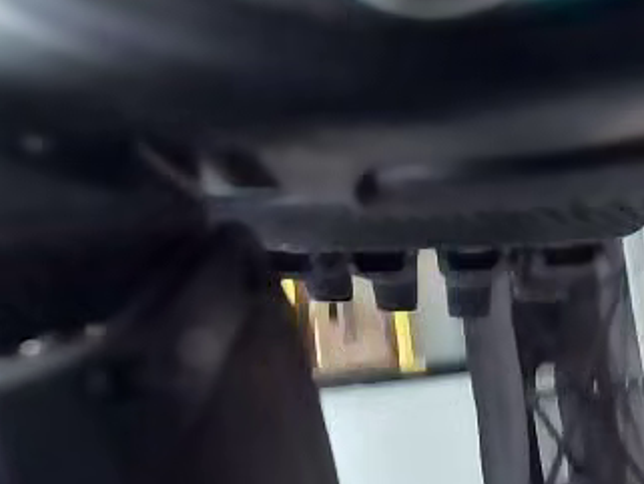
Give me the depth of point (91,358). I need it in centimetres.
4.9cm
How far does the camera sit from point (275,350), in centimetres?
6.4cm
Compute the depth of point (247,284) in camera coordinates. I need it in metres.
0.062m
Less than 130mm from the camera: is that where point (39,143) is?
yes
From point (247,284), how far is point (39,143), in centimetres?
2.1cm
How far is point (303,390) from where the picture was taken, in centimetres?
6.8cm
